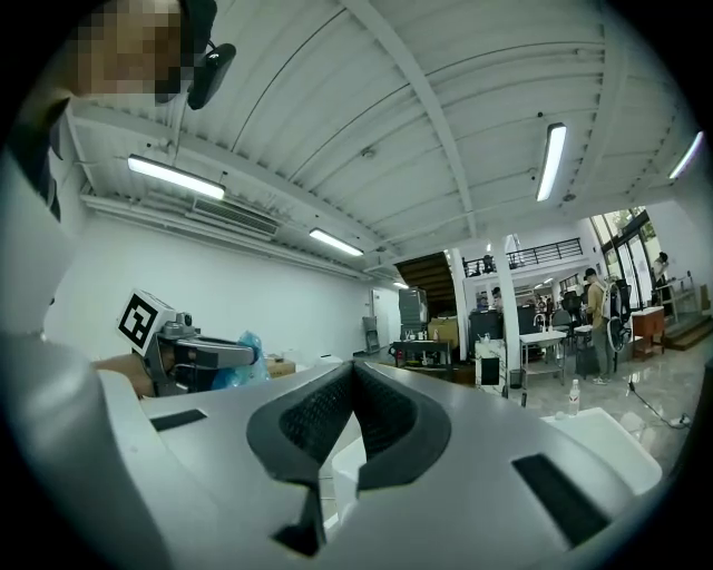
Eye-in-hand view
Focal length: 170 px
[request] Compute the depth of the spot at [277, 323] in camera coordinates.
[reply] 118.4 in
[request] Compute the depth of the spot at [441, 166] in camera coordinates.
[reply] 62.7 in
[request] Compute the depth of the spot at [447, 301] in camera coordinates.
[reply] 173.6 in
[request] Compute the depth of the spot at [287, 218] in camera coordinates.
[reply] 98.2 in
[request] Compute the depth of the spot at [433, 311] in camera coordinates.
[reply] 179.7 in
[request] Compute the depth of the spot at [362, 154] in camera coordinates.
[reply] 57.9 in
